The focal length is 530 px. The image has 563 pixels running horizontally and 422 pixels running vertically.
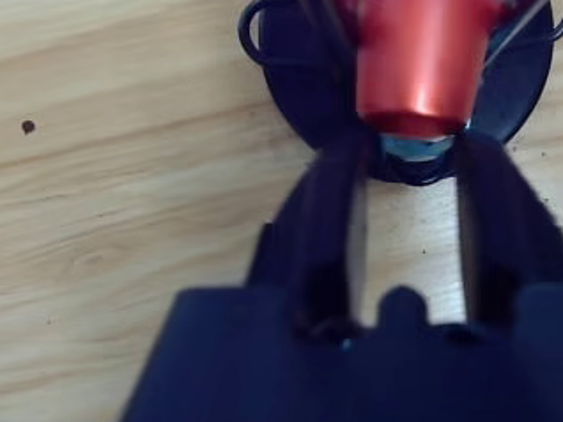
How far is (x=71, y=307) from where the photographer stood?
22.8 cm

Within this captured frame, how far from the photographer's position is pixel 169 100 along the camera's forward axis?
0.214m

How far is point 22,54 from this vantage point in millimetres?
224

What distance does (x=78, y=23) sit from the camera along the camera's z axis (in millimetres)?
219

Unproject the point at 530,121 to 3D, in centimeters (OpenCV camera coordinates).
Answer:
(9.5, -3.4, 18.7)

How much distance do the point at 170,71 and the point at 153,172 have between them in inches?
1.55

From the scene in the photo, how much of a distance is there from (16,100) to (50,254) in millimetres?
61

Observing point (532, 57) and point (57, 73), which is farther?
point (57, 73)

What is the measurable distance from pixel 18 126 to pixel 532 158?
0.651ft

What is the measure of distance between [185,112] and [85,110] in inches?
1.49

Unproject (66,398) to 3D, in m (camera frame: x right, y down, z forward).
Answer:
(-0.080, 0.071, 0.231)

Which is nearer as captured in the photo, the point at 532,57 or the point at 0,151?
the point at 532,57

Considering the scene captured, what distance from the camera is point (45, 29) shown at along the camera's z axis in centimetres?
22.1

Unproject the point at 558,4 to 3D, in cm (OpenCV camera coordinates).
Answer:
(10.5, -7.9, 18.0)

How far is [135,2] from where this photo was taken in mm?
214

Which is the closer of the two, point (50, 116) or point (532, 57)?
point (532, 57)

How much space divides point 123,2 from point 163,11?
0.052 feet

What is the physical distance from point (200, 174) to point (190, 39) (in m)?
0.052

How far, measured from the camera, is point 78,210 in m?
0.224

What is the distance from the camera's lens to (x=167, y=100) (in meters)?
0.214

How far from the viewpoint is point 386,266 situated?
0.203 meters
